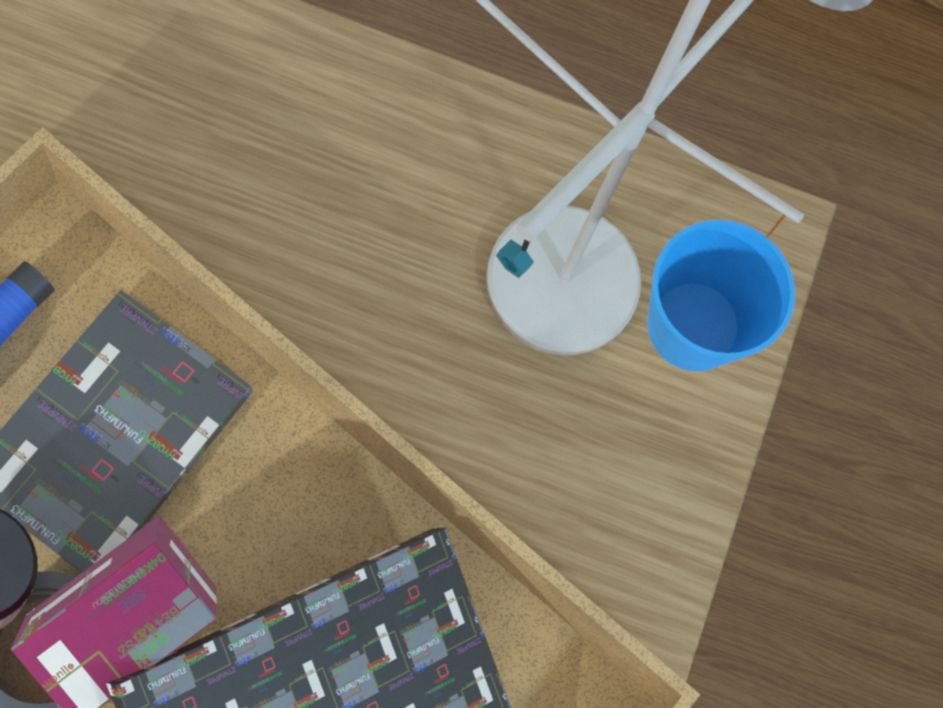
The nut located at (515,259) is how far from the camera, in mm? Reply in plain English.
I'd say 926 millimetres.

Between the nut located at (515,259) and point (117,273), how far is it, in mm? Reply in plain English.
Best guess: 384 millimetres.

What's the 3D distance the cup located at (718,295) to the box located at (116,617), in mm? Reply in plain English.
approx 417 millimetres

